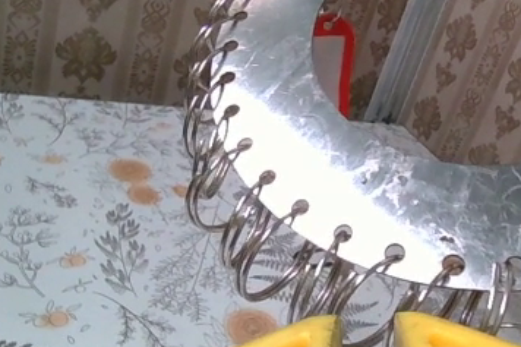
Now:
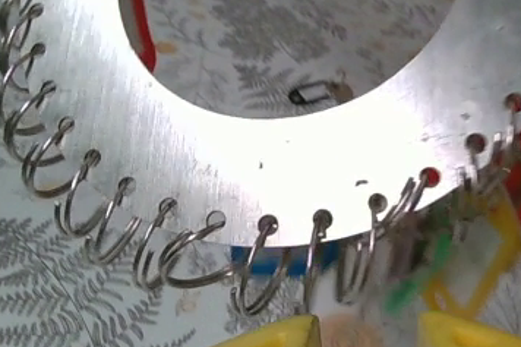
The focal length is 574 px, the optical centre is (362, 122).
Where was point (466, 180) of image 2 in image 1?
moved
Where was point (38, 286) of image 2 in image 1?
out of view
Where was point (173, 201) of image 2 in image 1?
moved
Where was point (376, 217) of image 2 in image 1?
moved
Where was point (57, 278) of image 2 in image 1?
out of view
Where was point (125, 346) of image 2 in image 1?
out of view
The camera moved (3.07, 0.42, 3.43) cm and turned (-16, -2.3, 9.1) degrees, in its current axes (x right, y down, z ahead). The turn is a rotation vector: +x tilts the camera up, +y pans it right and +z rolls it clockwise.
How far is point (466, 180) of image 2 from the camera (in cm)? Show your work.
In image 1: it moved, so can't triangulate
Estimated depth ≈ 11.3 cm
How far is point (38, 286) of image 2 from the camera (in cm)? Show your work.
In image 1: out of view, so can't triangulate
Estimated depth ≈ 31.5 cm
